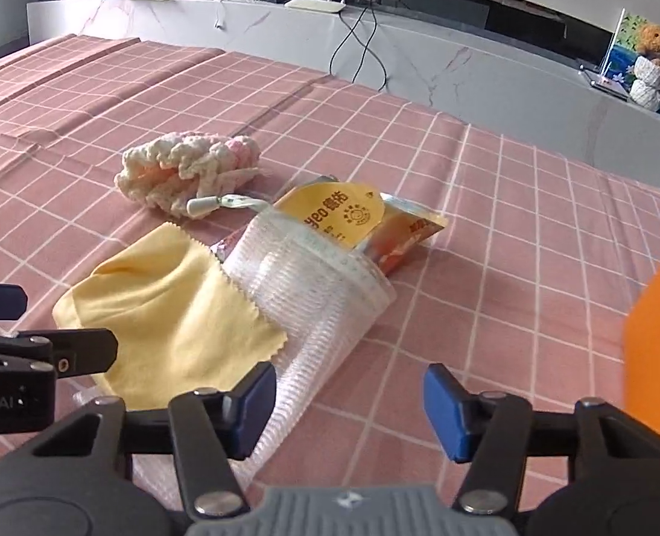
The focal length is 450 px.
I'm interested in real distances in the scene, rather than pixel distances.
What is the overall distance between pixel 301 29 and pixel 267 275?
1405 mm

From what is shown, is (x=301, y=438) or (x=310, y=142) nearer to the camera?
(x=301, y=438)

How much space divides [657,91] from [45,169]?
5.250 ft

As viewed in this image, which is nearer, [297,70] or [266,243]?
[266,243]

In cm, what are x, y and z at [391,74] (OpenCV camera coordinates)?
(19.4, -62.4, 135.3)

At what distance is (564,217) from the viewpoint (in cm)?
34.1

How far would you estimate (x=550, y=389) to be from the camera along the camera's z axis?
212 mm

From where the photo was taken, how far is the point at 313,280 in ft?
0.656

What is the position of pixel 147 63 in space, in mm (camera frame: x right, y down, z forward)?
(-244, -268, 518)

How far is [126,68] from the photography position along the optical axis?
0.501 m

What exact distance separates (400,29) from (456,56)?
0.627 ft

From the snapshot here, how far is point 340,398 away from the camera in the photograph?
0.200 metres

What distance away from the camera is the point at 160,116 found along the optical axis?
1.304 feet

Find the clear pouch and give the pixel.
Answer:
(312, 294)

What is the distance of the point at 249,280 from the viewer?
20.2 centimetres

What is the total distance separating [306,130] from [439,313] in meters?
0.227

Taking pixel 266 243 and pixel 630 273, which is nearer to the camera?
pixel 266 243

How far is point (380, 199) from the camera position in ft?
0.808
